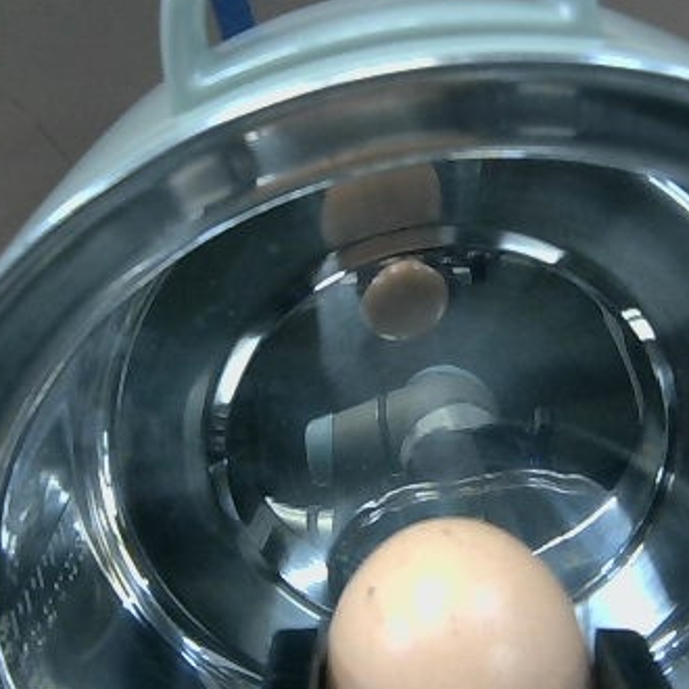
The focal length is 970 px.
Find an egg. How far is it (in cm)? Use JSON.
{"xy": [456, 660], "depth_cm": 13.6}
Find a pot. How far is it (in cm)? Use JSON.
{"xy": [489, 253], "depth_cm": 26.0}
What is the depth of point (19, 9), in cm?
26.9
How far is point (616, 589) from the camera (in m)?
0.291
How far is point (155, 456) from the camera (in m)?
0.271
